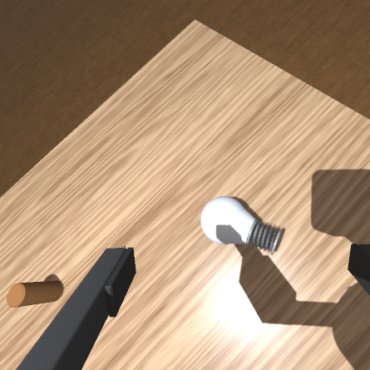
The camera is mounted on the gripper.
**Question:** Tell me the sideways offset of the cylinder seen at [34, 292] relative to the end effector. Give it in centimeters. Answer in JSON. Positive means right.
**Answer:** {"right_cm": -19.9}

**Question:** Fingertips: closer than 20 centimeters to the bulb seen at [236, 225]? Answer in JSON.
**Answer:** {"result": true}

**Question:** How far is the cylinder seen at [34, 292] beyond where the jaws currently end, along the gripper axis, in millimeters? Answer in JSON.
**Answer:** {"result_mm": 131}

